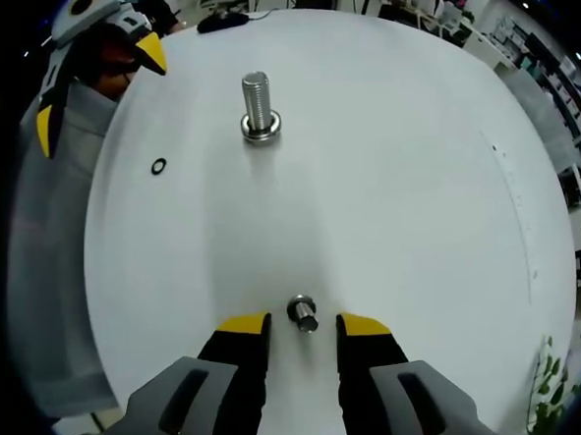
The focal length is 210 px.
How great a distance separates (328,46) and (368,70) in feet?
0.27

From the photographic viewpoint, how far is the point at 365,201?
16.5 centimetres

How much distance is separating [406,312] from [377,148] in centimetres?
15.1

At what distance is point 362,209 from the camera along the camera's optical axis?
16.3 centimetres

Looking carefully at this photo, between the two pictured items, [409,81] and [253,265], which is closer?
[253,265]

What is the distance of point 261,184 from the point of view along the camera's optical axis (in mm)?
168

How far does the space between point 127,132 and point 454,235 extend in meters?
0.40

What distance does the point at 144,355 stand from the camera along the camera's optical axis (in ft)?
0.40

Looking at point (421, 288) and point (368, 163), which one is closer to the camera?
point (421, 288)

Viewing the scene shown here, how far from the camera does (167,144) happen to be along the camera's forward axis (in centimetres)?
18.2

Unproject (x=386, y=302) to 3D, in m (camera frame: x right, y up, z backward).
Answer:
(0.075, -0.066, -0.141)

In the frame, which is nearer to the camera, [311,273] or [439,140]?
[311,273]

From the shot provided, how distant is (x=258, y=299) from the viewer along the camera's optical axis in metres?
0.14

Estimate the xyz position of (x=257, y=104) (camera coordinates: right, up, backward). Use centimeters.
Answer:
(-2.5, 8.4, -13.8)

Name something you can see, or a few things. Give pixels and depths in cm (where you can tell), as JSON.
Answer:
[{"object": "large upright bolt", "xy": [260, 106], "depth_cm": 14.1}, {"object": "small loose washer", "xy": [158, 165], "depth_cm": 17.5}, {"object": "small upright bolt", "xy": [303, 313]}]

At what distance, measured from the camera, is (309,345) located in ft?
0.43

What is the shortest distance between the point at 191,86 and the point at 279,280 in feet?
0.85

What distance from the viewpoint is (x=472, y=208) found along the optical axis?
166 mm
